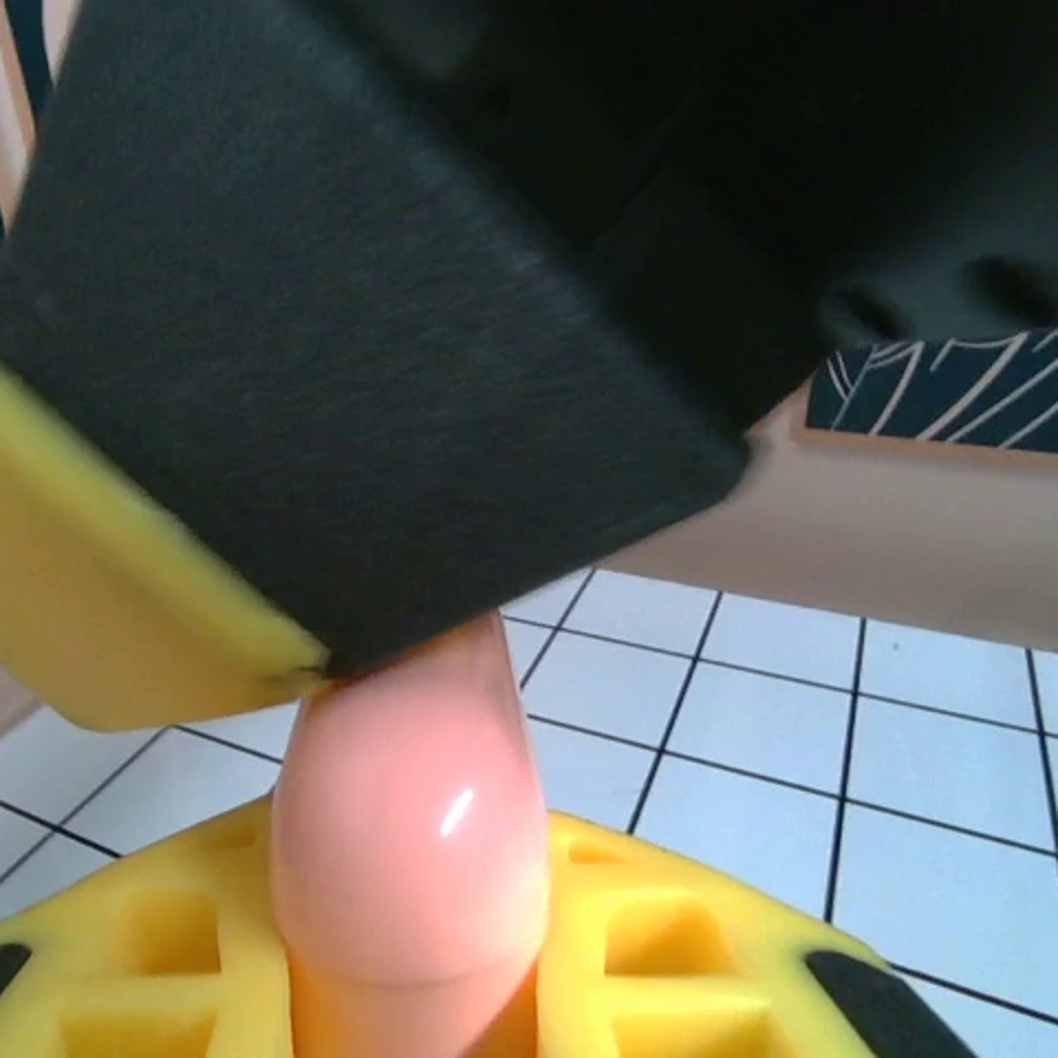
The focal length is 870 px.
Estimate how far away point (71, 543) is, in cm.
6.4
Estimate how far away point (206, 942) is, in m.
0.070
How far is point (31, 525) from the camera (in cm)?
6.5
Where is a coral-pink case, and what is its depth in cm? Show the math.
Position in the image: (411, 814)
Endpoints: (271, 881), (546, 819)
Apparent size = √((546 - 271)² + (881 - 819)²) = 282 px
Real size ≈ 2.1 cm
Distance = focal length · real size / apparent size = 870 · 2.1 / 282 = 6.5 cm
